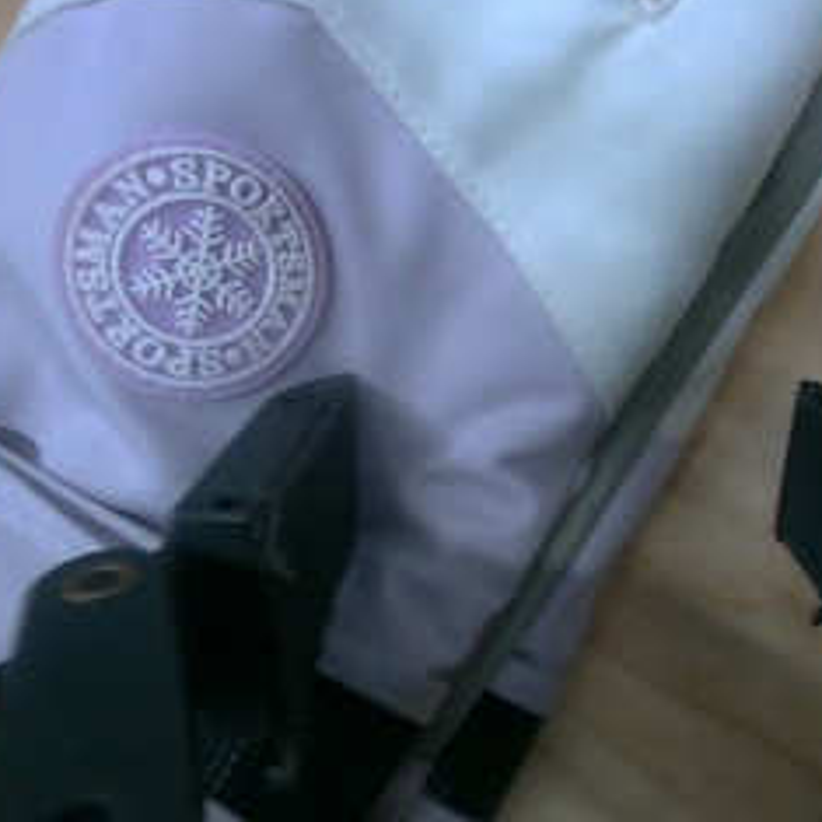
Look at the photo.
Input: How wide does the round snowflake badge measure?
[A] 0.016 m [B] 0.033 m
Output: B
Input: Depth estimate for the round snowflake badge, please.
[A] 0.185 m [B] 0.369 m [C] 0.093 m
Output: C
